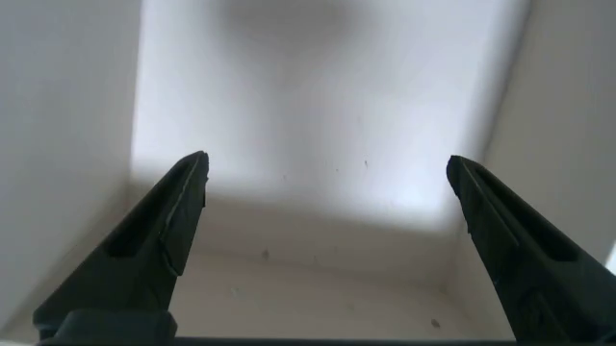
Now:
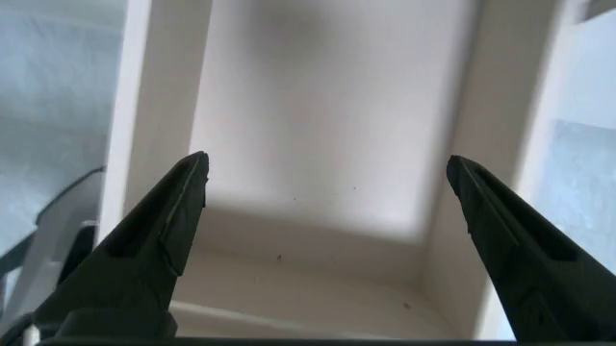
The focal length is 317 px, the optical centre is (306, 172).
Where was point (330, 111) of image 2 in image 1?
[335, 57]
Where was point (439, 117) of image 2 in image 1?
[486, 67]
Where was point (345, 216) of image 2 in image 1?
[351, 201]
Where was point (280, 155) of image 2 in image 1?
[265, 118]
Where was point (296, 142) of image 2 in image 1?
[287, 101]
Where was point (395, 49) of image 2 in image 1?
out of view
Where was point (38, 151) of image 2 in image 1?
out of view
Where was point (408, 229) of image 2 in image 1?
[433, 217]
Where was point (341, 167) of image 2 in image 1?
[348, 136]
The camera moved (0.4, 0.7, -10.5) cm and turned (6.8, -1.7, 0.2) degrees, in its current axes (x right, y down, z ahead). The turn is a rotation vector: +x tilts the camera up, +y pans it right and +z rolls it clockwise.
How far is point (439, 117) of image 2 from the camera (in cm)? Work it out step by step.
In image 1: (486, 67)
Lens distortion: small
With the camera's turn undone = (486, 67) rotated by (-6.8, 1.7, -0.2) degrees = (492, 105)
Parallax in x = 492 − 439 = 53 px
Pixels from centre = 492 − 306 = 186 px
Depth = (focal length × move right − pixels from centre × move ahead) / parallax = (317 × 0.4 − 186 × (-10.5)) / 53 = (126.8 − (-1953)) / 53 = 2079.8 / 53 = 39.2 cm
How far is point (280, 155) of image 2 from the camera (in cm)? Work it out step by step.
In image 1: (265, 118)
Lens distortion: small
With the camera's turn undone = (265, 118) rotated by (-6.8, 1.7, -0.2) degrees = (275, 156)
Parallax in x = 275 − 280 = -5 px, too small to triangulate
Depth ≈ 39.4 cm
